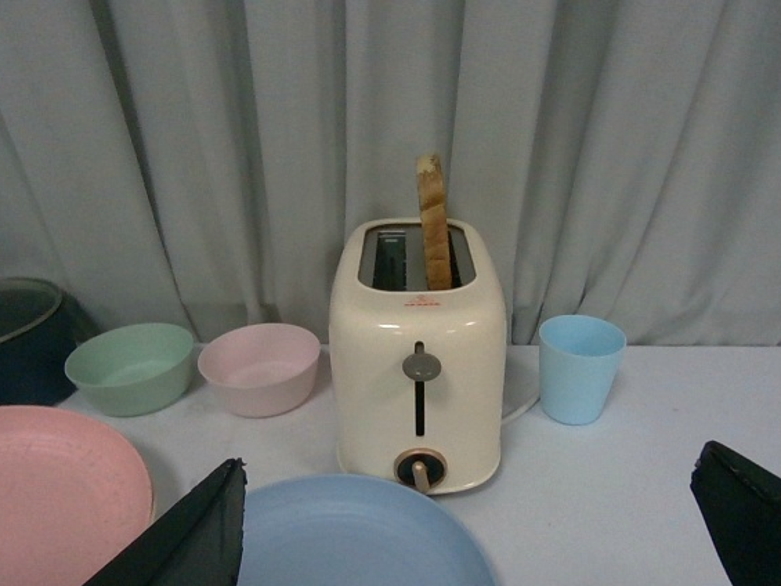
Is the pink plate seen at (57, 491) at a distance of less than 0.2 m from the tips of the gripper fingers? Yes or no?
No.
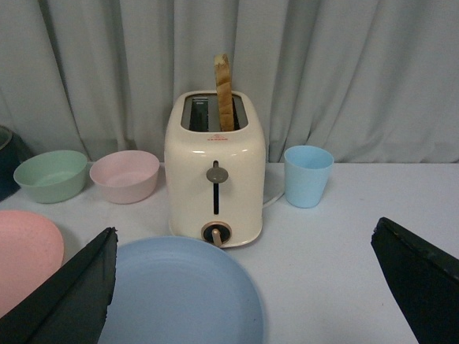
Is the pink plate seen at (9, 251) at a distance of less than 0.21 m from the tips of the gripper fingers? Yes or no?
No.
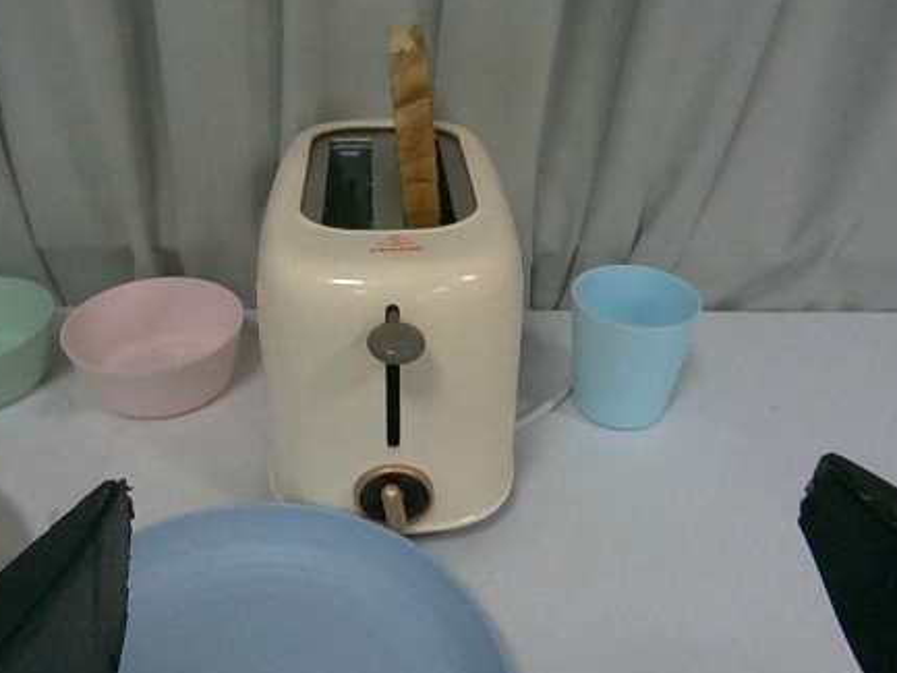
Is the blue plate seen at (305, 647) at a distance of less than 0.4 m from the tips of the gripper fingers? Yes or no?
Yes.
